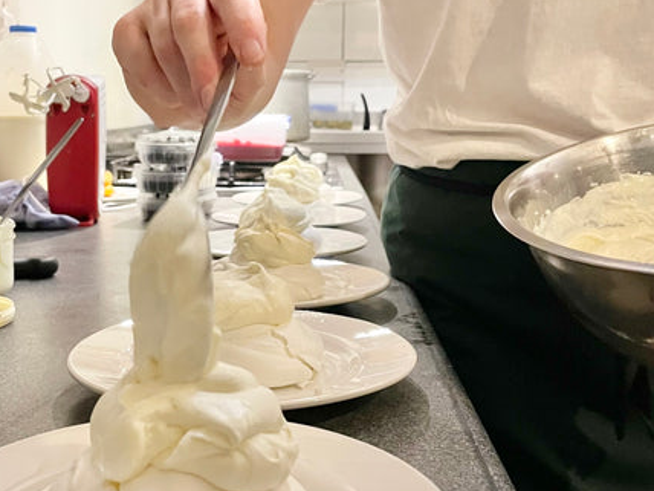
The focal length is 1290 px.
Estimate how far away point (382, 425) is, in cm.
80.2
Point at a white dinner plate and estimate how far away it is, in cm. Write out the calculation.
Pixel: (336, 378)
Edges: (67, 360), (416, 360)
Size in pixels = 416 − 67 = 349 px
Real size ≈ 23.2 cm
Distance = focal length × real size ÷ size in pixels = 1290 × 23.2 ÷ 349 = 85.8 cm
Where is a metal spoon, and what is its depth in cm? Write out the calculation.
Pixel: (211, 124)
Edges: (188, 191), (233, 52)
Size in pixels = √((233 − 188)² + (191 − 52)²) = 146 px
Real size ≈ 8.6 cm
Distance = focal length × real size ÷ size in pixels = 1290 × 8.6 ÷ 146 = 76.0 cm
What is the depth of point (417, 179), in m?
1.076
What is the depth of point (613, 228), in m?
0.947
